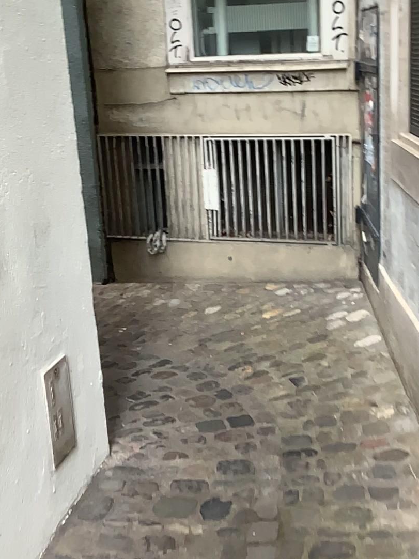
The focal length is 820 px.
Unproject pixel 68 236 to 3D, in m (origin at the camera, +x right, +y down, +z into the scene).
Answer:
(-0.43, -0.13, 2.55)

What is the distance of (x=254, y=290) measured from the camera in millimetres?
4486

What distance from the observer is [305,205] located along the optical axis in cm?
452

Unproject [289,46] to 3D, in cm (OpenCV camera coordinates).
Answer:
(46, -133, 466)

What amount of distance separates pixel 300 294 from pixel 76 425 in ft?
6.49

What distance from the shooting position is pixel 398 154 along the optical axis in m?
3.13

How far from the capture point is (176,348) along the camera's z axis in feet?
12.6

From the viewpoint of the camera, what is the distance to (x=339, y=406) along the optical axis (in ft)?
10.2

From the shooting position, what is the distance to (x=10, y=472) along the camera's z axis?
7.17 ft

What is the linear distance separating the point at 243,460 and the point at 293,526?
416mm

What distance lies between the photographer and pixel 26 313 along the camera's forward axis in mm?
2268

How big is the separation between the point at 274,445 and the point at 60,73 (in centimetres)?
142

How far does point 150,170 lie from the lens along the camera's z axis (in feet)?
15.8

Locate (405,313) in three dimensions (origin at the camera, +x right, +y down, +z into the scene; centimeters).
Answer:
(74, 13, 306)

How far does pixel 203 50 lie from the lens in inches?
187
